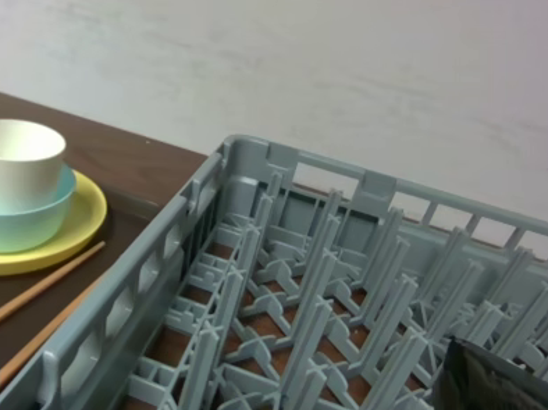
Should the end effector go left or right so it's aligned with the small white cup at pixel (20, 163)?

left

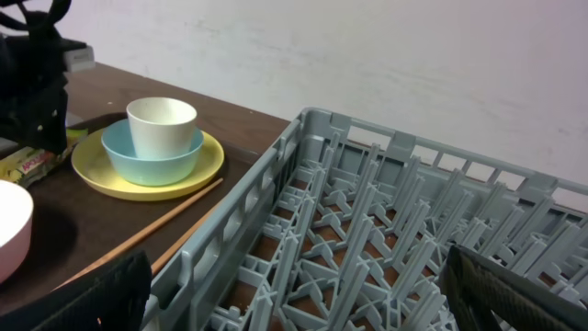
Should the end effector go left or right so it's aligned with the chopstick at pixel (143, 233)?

left

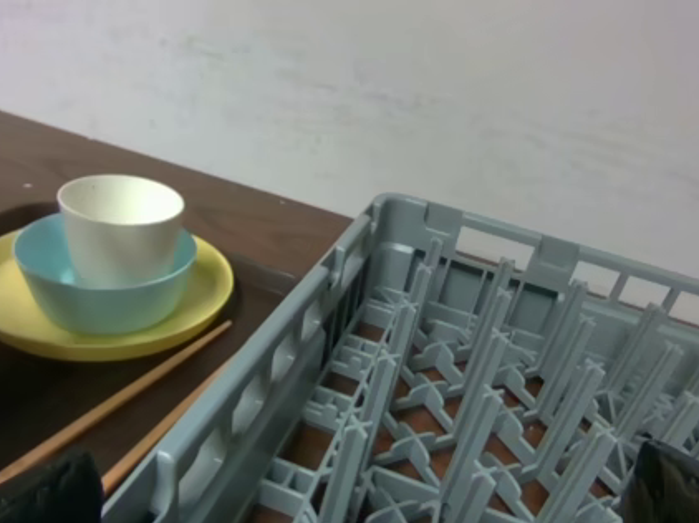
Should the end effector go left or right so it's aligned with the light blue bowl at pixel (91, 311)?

left

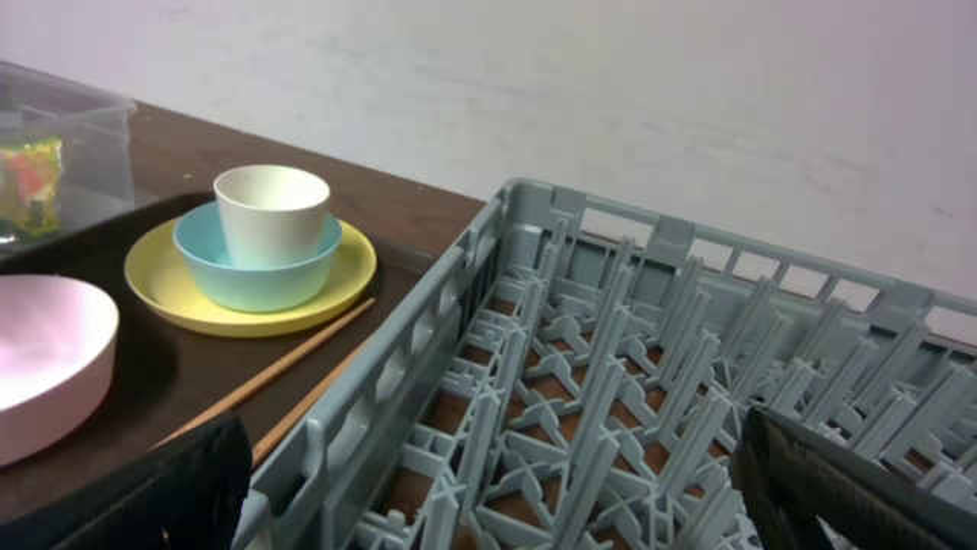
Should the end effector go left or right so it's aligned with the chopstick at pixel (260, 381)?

left

